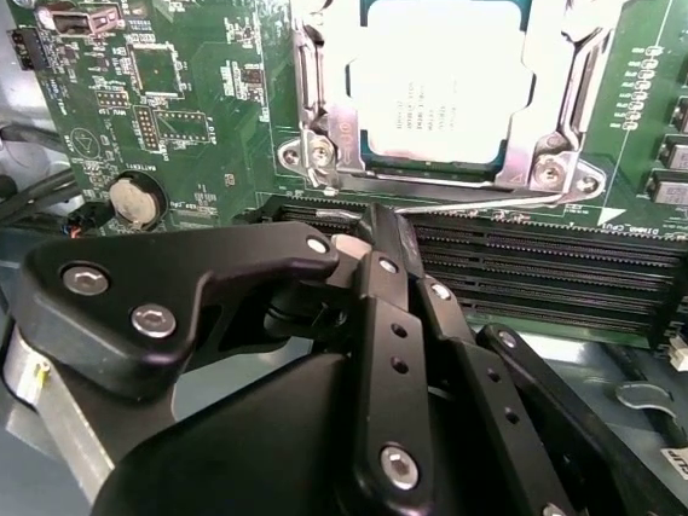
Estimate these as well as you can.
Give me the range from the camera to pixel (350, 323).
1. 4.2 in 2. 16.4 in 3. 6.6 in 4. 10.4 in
1
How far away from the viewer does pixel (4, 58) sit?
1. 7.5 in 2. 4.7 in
1
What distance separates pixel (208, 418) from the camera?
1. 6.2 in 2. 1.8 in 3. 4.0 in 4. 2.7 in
4
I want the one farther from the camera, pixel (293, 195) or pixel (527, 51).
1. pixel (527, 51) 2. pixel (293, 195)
2
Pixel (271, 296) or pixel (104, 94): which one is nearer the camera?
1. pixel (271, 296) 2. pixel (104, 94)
1
